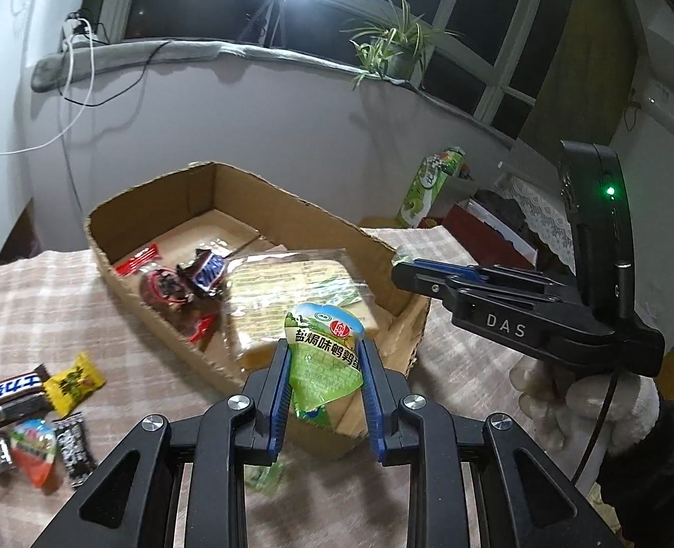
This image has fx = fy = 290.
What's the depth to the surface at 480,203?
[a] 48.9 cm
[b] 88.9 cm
[b] 88.9 cm

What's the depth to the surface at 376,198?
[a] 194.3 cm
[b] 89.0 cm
[b] 89.0 cm

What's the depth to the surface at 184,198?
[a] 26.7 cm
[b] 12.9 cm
[a] 26.7 cm

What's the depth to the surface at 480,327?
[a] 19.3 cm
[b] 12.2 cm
[b] 12.2 cm

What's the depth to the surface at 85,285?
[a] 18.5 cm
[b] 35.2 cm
[a] 18.5 cm

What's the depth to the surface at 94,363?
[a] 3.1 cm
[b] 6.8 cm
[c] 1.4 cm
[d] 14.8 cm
[d] 14.8 cm

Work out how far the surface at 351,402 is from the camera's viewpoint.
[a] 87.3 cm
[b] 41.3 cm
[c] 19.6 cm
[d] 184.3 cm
[c] 19.6 cm

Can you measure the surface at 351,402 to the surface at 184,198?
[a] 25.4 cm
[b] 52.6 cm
[a] 25.4 cm

